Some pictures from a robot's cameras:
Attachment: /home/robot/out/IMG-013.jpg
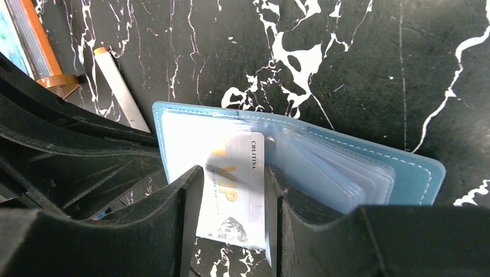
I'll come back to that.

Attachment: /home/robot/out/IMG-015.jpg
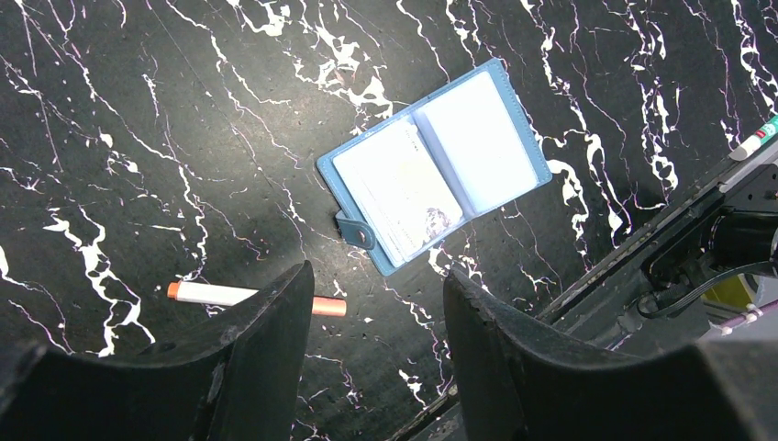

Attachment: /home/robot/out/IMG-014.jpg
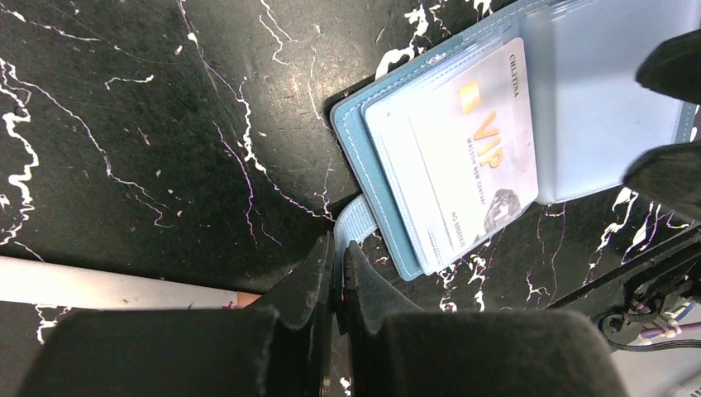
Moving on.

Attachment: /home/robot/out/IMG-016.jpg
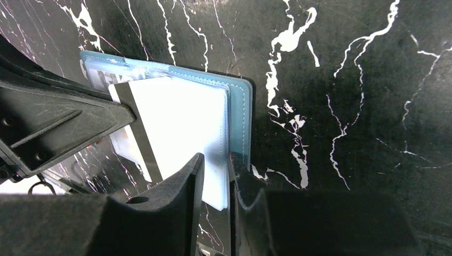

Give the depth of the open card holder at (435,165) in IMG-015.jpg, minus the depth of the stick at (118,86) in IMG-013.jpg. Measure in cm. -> 8
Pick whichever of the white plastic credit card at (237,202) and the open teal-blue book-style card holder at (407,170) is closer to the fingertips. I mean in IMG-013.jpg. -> white plastic credit card
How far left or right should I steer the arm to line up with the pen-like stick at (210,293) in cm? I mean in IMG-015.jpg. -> left by 11
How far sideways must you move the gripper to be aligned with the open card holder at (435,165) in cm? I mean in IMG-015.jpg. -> right by 4
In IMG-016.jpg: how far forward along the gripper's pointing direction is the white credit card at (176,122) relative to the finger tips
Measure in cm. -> 2
